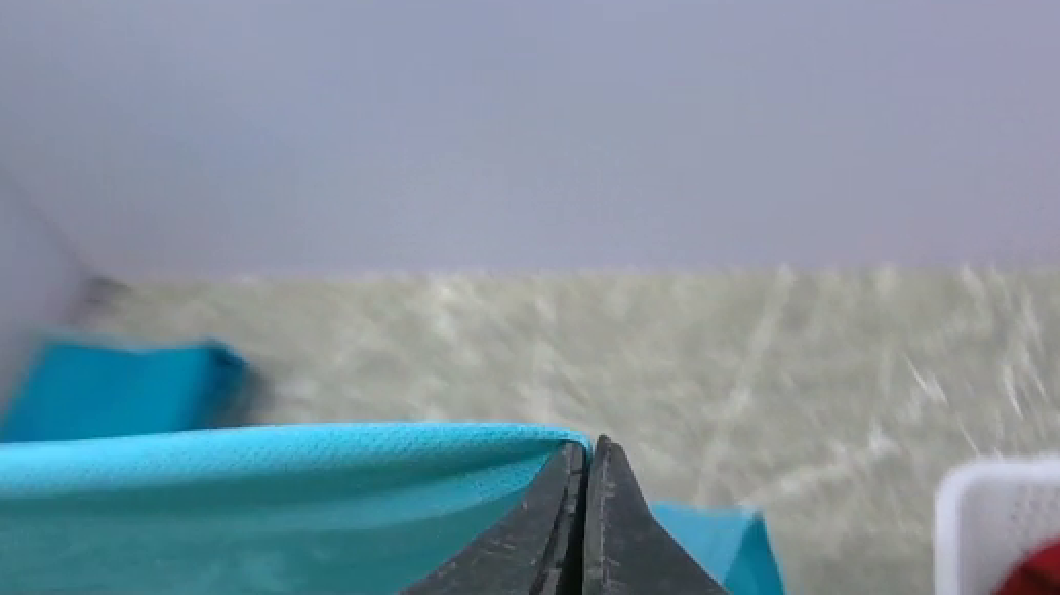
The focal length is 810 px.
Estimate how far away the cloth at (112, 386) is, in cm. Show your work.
True size ~ 23.2 cm
Edge pixels: (16, 393), (247, 378)
Size in pixels = sqrt((247 - 16)**2 + (393 - 378)**2) = 231 px
Distance from the camera = focal length * true size / size in pixels = 810 * 23.2 / 231 = 81.4 cm
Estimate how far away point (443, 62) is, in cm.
65.1
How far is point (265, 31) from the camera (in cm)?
65.3
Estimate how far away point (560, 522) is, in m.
0.102
